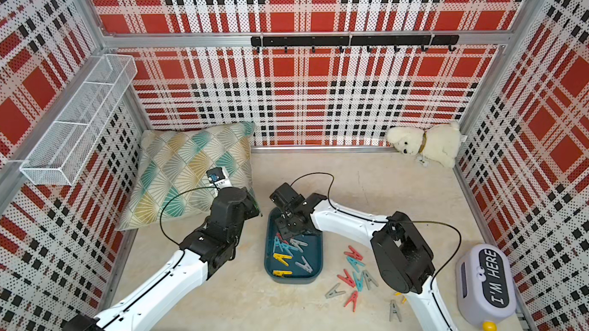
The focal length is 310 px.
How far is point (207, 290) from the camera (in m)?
0.886
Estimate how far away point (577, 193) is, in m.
0.734
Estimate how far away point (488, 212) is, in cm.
107.2
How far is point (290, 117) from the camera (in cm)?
119.6
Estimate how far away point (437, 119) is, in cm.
119.0
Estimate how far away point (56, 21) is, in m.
0.762
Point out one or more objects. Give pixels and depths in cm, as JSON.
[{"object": "grey clothespin bottom", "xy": [393, 308], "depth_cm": 84.8}, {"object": "white plush dog", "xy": [441, 145], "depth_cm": 115.9}, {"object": "black hook rail", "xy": [340, 42], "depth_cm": 91.0}, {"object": "white wire mesh shelf", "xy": [60, 156], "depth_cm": 70.4}, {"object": "teal clothespin", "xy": [360, 283], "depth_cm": 89.3}, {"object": "teal clothespin", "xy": [354, 264], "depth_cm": 93.0}]
